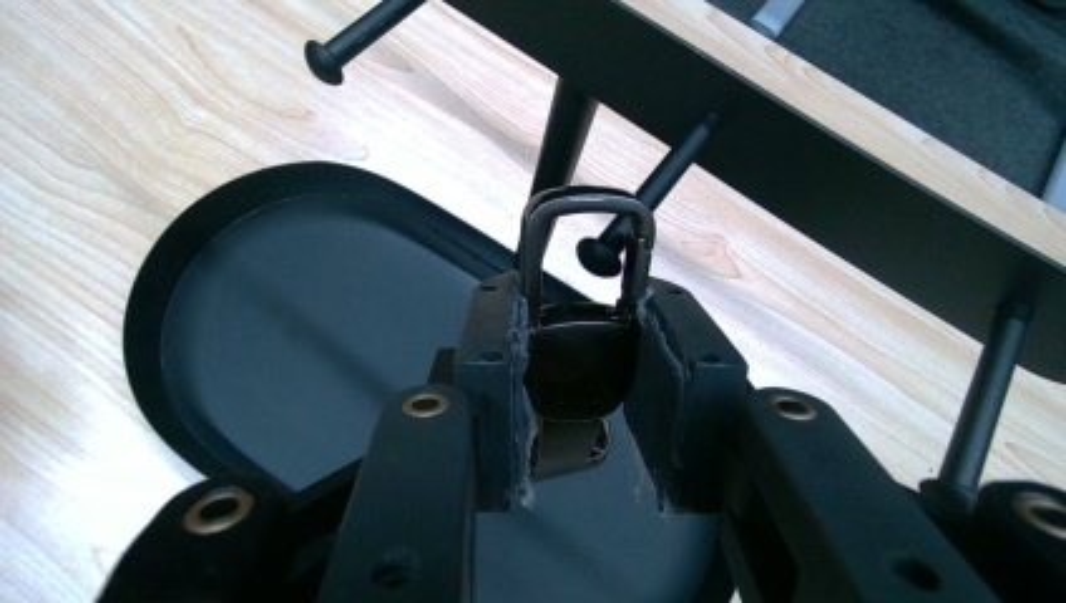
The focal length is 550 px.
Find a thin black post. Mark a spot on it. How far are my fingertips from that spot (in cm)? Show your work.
Where the fingertips would meet: pixel (575, 333), depth ≈ 11.2 cm
Thin black post: pixel (571, 114), depth ≈ 14.3 cm
Ahead = object depth - fingertip depth = 14.3 - 11.2 = 3.1 cm
Right of the fingertips ≈ 0.2 cm
Down from the fingertips ≈ -5.5 cm
Distance = √(ahead² + right² + down²) = √(3.1² + 0.2² + (-5.5)²) = 6.3 cm
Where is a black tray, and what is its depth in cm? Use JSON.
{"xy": [307, 277], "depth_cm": 27.7}
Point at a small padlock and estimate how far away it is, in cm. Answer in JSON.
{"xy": [582, 332], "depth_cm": 9.4}
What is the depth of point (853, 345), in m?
0.31
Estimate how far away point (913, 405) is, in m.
0.30
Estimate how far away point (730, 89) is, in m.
0.10
